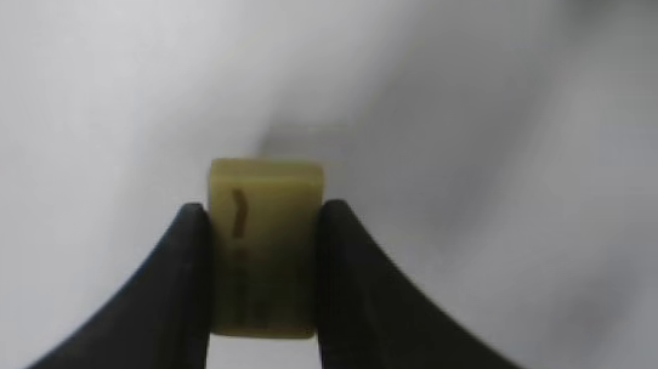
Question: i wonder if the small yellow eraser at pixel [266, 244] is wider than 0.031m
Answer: No.

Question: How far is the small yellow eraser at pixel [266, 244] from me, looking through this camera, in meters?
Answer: Roughly 0.11m.

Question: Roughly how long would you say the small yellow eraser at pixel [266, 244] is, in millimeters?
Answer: Roughly 33mm.

